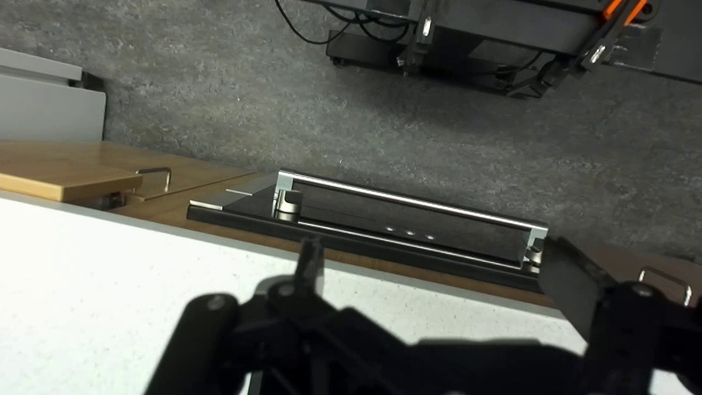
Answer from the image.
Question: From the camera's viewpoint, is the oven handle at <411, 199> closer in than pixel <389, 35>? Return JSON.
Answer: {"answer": true}

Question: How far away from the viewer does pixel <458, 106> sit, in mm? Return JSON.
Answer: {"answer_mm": 1149}

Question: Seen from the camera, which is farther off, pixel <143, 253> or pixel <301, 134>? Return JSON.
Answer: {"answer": "pixel <301, 134>"}

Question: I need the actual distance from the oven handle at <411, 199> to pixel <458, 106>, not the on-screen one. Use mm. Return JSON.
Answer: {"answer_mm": 607}

